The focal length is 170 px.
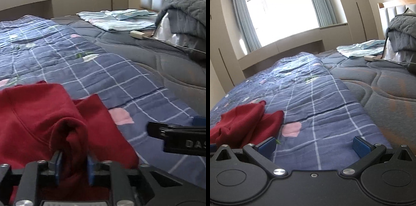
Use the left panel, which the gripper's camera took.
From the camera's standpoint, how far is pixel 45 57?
1.568ft

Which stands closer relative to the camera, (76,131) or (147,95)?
(76,131)

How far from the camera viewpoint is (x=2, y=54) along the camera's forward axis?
535mm

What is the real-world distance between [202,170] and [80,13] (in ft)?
4.173

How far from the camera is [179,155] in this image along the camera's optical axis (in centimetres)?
21.1

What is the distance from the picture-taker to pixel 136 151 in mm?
222

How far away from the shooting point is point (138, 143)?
0.233 m

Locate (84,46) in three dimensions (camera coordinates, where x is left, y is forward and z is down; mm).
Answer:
(57, 537, -185)

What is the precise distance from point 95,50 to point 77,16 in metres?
0.900

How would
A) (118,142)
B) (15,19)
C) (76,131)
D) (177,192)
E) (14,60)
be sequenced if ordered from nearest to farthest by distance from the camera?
(177,192) < (76,131) < (118,142) < (14,60) < (15,19)

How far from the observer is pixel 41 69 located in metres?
0.425

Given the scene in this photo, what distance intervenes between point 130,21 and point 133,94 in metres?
0.830

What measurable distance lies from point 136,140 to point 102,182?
5.85 inches

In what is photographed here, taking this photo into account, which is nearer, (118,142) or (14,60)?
(118,142)

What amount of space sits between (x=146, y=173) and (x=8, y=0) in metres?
1.845

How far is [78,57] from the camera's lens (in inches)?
18.56

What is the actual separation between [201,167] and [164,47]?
588mm

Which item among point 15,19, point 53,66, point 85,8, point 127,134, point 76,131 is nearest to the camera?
point 76,131

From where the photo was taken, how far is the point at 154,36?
74.9cm

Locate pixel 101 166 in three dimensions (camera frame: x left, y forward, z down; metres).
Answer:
(0.000, 0.105, 0.041)

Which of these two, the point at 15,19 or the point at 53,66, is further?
the point at 15,19

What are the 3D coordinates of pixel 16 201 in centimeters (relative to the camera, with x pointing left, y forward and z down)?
(3.4, 5.5, 4.0)

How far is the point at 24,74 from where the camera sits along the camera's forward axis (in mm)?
405
